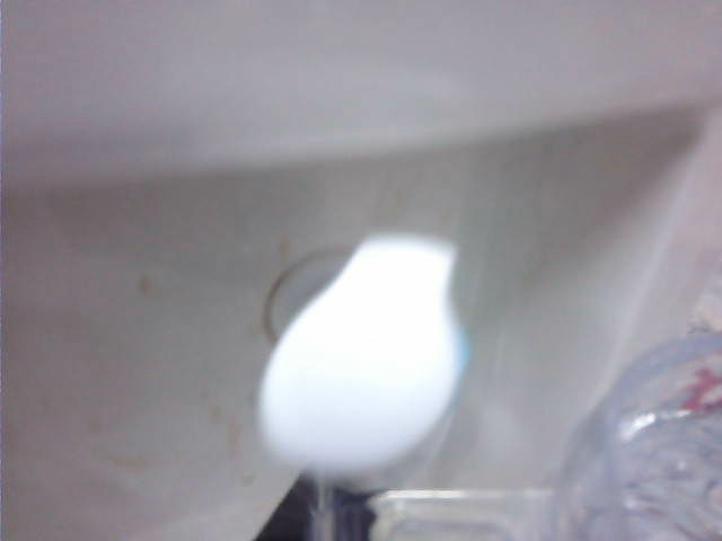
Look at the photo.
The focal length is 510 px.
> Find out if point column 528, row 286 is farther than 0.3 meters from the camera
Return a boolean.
false
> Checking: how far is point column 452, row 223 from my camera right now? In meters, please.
That's 0.132 meters.
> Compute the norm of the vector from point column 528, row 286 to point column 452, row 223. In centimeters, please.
~2.7 centimeters
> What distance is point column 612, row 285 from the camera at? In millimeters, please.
122 millimeters or so.
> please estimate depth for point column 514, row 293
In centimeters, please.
It's roughly 14.1 centimeters from the lens.
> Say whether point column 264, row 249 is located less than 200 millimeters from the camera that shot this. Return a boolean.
true
